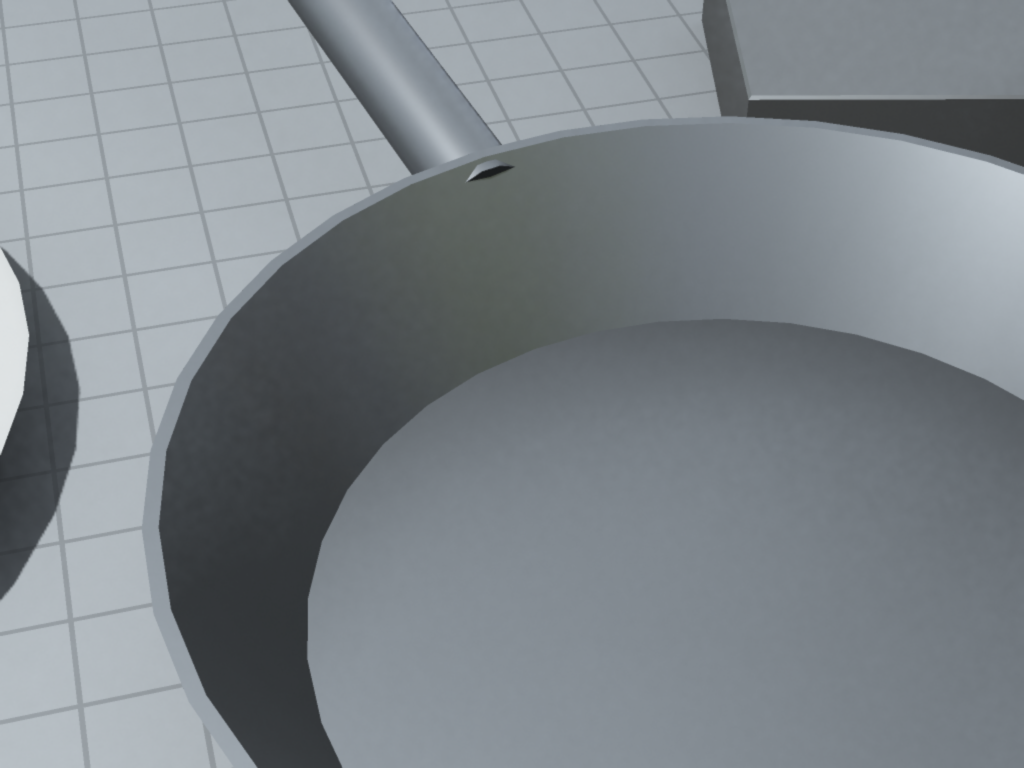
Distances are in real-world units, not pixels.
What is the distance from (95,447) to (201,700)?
126 mm

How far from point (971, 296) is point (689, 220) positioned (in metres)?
0.07

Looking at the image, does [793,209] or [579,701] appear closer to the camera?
[579,701]

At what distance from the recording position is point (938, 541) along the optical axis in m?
0.37

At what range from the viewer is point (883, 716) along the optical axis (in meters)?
0.33

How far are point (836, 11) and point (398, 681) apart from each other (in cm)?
24.6

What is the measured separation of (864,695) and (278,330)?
0.14 metres

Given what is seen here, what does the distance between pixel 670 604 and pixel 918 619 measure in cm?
5.0

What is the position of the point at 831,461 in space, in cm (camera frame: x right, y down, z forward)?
(7.1, 1.7, 38.7)

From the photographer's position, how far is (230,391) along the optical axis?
353 mm

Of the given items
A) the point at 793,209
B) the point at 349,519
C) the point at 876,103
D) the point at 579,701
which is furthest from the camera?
the point at 876,103

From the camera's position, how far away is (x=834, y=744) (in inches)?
12.91

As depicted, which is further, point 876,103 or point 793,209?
point 876,103

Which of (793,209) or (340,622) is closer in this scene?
(340,622)

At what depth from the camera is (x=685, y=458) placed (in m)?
0.39

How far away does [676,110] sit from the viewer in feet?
1.66

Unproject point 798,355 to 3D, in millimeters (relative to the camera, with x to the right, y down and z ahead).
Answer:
(69, -7, 415)

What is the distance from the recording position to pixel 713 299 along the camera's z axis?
1.392 feet

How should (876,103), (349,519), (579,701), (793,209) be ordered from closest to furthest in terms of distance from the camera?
(579,701)
(349,519)
(793,209)
(876,103)

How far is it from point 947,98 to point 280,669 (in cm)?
23.8

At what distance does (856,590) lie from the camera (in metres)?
0.36

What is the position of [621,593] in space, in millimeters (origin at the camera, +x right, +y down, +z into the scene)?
(23, 43, 357)

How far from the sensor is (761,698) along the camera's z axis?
0.34 metres
